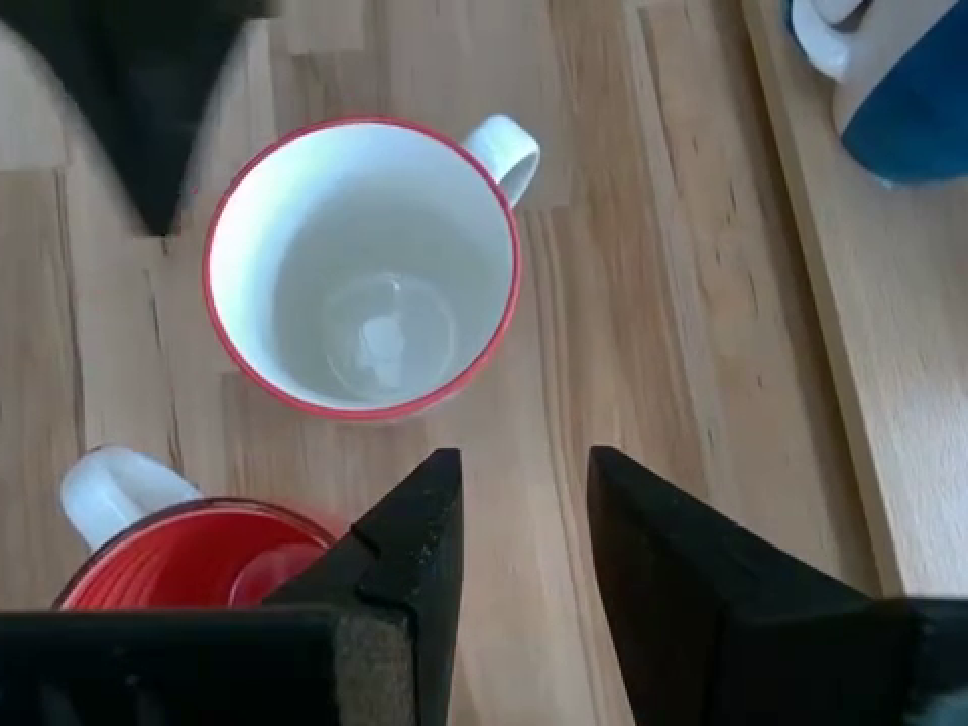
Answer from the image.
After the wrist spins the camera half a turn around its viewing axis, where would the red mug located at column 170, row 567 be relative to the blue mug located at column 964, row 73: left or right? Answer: Right
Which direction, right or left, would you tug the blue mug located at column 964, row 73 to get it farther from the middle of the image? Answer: Right
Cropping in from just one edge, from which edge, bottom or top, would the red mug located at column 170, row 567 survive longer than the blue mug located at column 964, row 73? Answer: Top
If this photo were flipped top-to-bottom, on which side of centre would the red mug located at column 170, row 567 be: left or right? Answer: Left
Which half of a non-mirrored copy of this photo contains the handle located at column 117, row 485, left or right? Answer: Left
